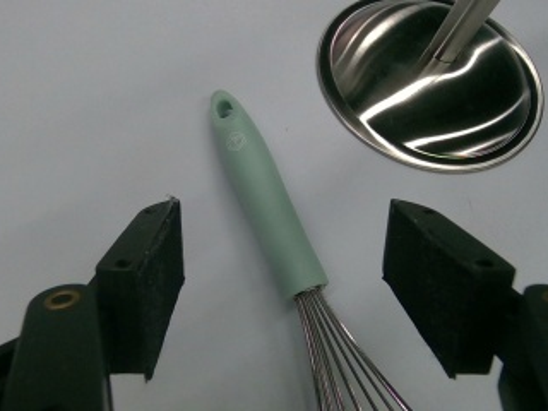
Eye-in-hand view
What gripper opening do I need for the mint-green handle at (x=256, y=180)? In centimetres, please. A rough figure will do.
2 cm.

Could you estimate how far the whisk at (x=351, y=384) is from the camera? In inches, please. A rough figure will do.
7 in.

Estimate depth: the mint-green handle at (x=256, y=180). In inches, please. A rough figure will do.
7 in.

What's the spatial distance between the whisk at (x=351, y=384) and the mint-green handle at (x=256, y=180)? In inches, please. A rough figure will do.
4 in.

